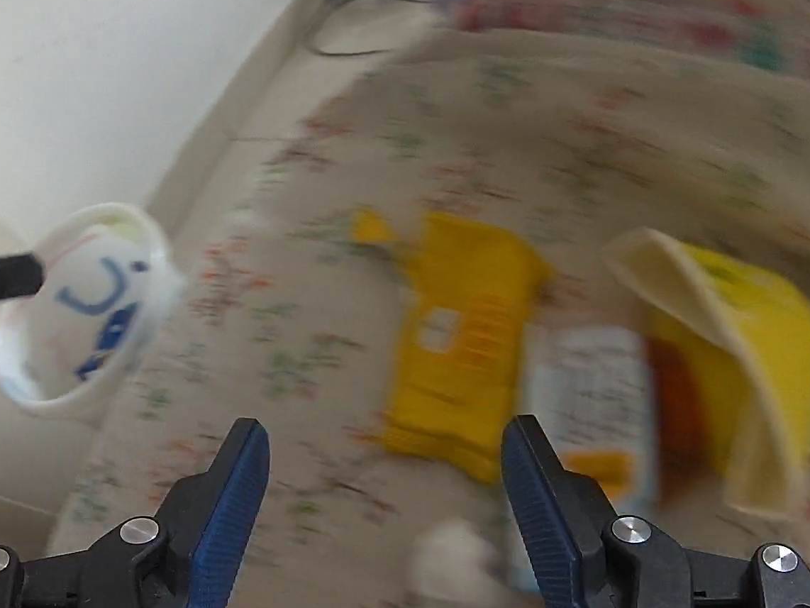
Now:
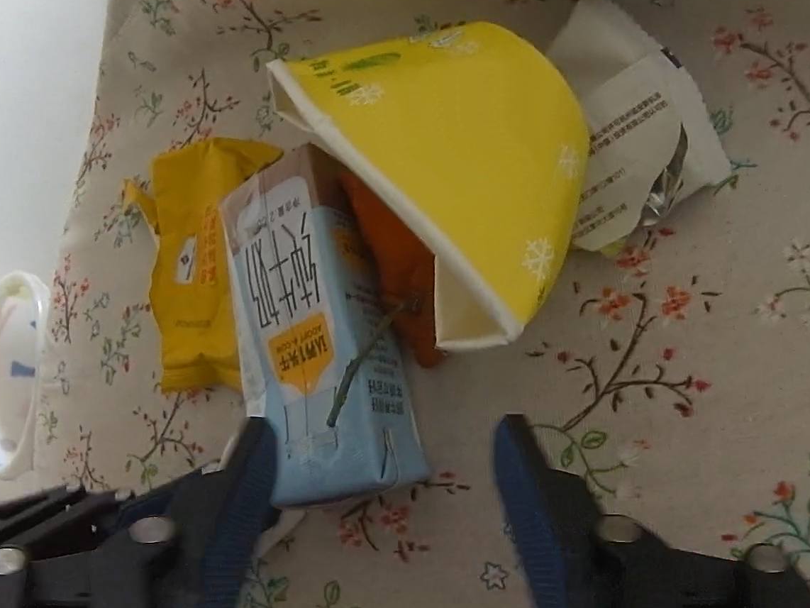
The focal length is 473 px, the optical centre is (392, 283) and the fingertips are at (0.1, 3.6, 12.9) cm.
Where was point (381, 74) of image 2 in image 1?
[748, 299]
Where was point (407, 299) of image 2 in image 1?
[677, 456]
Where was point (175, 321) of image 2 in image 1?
[412, 382]
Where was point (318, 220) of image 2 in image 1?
[649, 378]
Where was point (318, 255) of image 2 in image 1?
[643, 406]
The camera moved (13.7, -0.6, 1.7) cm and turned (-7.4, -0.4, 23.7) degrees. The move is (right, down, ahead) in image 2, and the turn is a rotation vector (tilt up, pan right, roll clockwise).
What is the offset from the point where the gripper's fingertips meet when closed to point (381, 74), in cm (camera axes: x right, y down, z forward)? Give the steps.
Same point in image 1: (748, 299)
Lens distortion: too large to triangulate
Depth ≈ 12.1 cm
Right of the camera ≈ -0.3 cm
Down from the camera ≈ -5.7 cm
Offset = (right, down, depth) - fingertips = (-0.3, -5.7, 12.1) - (0.1, 3.6, 12.9) = (-0.4, -9.3, -0.8) cm
Would the fingertips close on that exact spot? no
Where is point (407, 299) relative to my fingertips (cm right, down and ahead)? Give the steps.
Same point in image 1: (677, 456)
Lens distortion: too large to triangulate
Depth ≈ 16.0 cm
Right of the camera = (x - centre x) · depth / focal length = (407 - 392) · 16.0 / 473 = 0.5 cm
Down from the camera = (y - centre y) · depth / focal length = (299 - 283) · 16.0 / 473 = 0.5 cm
Offset = (right, down, depth) - fingertips = (0.5, 0.5, 16.0) - (0.1, 3.6, 12.9) = (0.4, -3.1, 3.1) cm
Would the fingertips close on that exact spot? no
